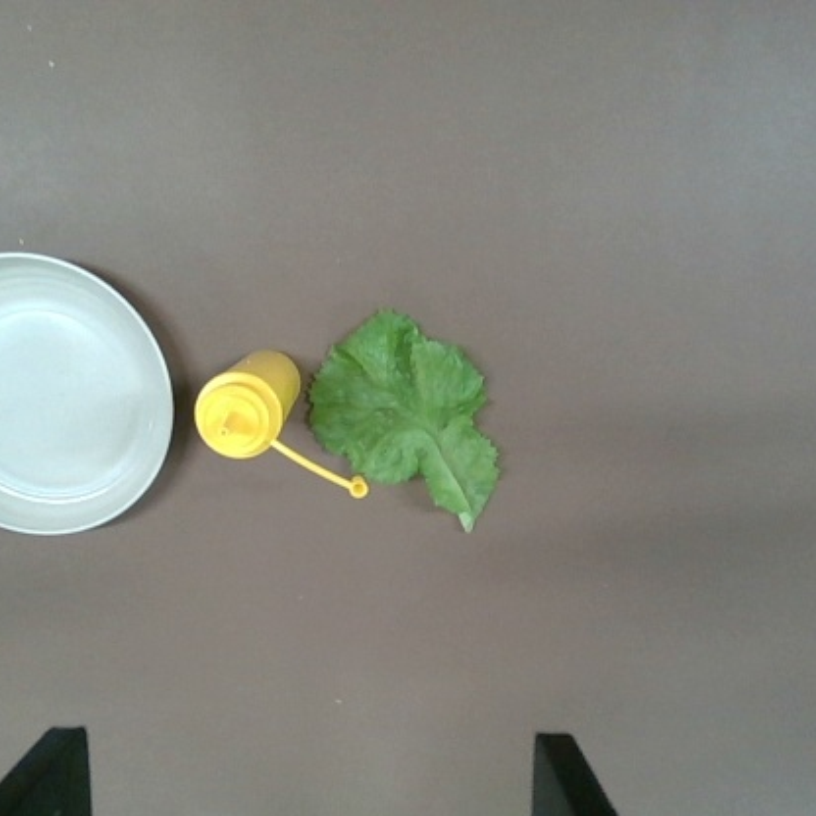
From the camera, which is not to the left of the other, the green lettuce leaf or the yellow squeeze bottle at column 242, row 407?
the green lettuce leaf
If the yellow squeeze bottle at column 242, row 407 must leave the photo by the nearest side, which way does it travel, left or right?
left
